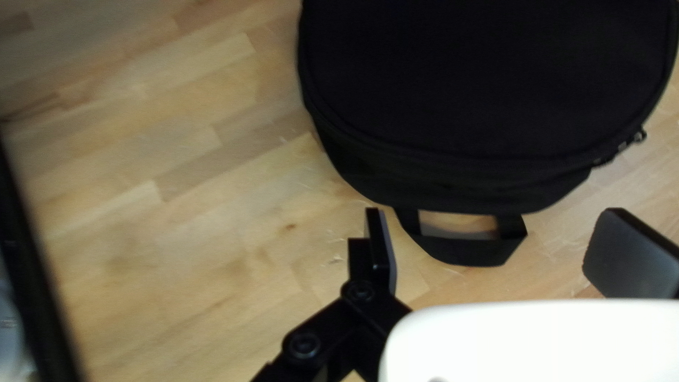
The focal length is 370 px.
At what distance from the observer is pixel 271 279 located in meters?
0.346

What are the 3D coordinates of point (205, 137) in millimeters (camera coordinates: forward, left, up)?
(382, 136, 63)

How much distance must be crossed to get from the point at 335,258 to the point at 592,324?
284 millimetres

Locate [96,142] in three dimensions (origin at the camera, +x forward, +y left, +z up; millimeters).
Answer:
(378, 246, 57)

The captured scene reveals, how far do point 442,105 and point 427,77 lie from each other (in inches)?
0.99

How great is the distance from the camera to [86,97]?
39.1 cm

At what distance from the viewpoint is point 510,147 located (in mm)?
274

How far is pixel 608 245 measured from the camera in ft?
0.455

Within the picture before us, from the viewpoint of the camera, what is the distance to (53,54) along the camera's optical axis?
40.2 cm

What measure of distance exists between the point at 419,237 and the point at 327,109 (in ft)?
0.489

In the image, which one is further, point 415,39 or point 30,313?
point 30,313

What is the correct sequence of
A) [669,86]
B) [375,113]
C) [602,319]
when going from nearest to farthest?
[602,319], [375,113], [669,86]

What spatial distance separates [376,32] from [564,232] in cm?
26.4

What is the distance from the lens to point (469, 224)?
36.4 centimetres

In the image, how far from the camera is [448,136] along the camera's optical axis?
0.911 feet

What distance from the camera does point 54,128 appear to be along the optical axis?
1.249 ft

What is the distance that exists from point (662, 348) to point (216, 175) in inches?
14.02

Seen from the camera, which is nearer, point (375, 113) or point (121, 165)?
point (375, 113)

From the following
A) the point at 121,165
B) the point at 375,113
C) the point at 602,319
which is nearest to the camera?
the point at 602,319

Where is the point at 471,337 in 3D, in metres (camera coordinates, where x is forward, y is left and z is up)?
(0.074, -0.027, -0.028)

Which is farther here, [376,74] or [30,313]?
[30,313]

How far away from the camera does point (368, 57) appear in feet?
0.967

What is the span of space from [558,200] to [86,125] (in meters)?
0.472
